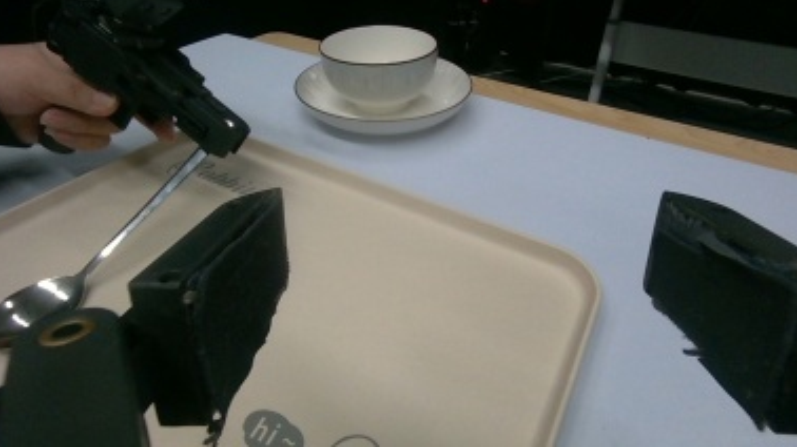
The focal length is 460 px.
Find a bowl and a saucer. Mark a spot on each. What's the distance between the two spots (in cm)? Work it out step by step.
Bowl: pixel (386, 70), depth ≈ 40.3 cm
Saucer: pixel (439, 104), depth ≈ 46.0 cm
Difference across the image ≈ 5.2 cm
Depth difference = 46.0 − 40.3 = 5.7 cm
Straight-line distance = √(difference across the image² + depth difference²) = √(5.2² + 5.7²) = 7.7 cm
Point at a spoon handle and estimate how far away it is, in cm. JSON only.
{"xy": [199, 154], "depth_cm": 32.4}
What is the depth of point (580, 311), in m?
0.270
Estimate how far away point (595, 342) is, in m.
0.257
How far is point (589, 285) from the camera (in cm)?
27.9
